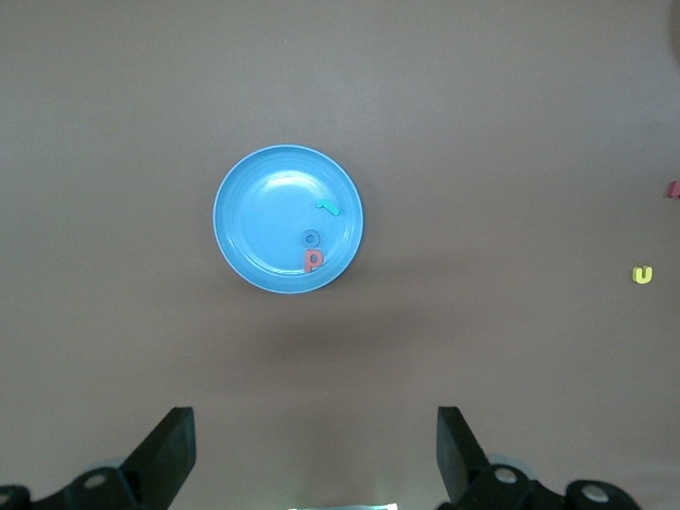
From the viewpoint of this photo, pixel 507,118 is 55cm away.
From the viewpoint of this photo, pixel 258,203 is 56cm away.
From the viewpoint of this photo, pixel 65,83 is 53cm away.
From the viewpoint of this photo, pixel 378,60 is 53cm away.
